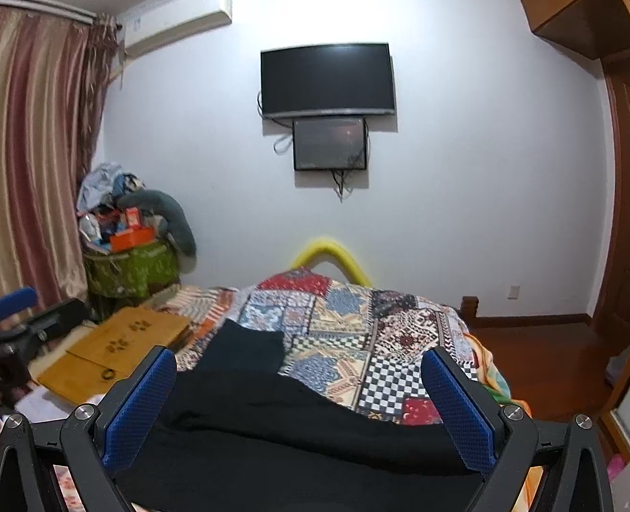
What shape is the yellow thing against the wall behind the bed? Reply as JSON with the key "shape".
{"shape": "arch"}
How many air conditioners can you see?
There is one air conditioner.
Which of these two is further from the camera: the quilt at column 353, row 334, pixel column 220, row 428?
Probably the quilt at column 353, row 334.
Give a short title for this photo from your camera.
Bedroom with a patchwork quilt
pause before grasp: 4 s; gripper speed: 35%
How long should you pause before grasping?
4 s
